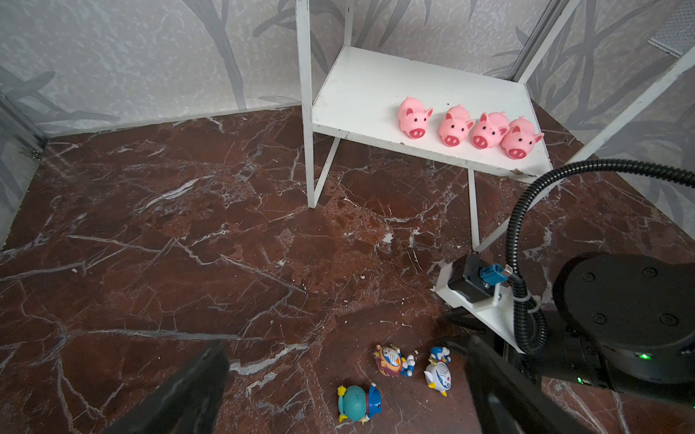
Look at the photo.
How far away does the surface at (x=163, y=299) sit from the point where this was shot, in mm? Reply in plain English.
Approximately 327 mm.
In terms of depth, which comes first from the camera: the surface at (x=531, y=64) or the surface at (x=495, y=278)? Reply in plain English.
The surface at (x=495, y=278) is nearer.
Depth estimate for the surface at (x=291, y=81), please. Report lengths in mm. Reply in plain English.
Estimated at 573 mm.
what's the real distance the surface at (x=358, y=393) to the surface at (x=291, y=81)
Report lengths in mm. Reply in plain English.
About 585 mm.
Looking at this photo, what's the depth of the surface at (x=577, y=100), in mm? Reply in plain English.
About 643 mm from the camera.
